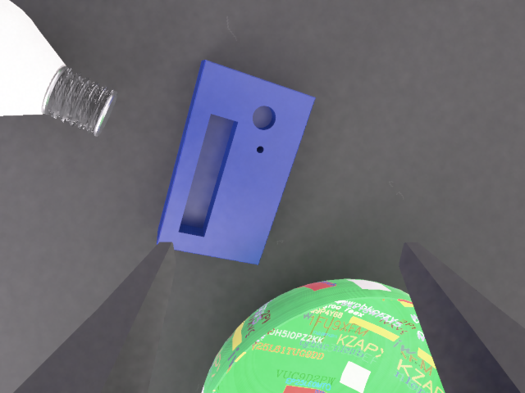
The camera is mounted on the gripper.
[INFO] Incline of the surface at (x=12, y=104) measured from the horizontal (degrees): 48
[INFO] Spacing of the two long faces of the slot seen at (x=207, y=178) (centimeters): 1.6
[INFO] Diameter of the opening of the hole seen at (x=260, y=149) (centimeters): 0.4
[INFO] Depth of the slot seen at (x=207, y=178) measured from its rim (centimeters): 1.3
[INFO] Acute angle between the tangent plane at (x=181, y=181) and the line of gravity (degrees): 90
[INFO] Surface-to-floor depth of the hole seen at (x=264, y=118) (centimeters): 0.9
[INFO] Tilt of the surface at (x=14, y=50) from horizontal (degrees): 42
